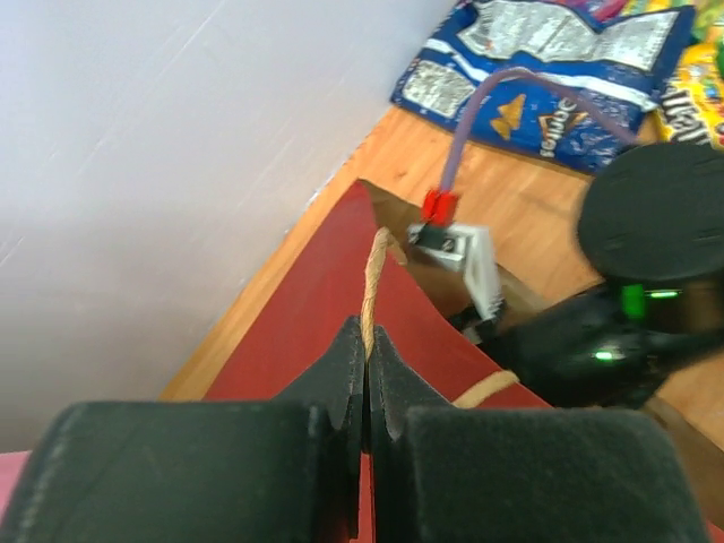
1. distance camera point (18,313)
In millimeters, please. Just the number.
408
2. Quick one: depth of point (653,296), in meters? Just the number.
0.160
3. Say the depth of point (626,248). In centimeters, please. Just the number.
16.0
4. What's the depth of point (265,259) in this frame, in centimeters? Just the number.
57.5
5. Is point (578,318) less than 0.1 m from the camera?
No.
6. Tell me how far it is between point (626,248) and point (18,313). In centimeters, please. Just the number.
49.2
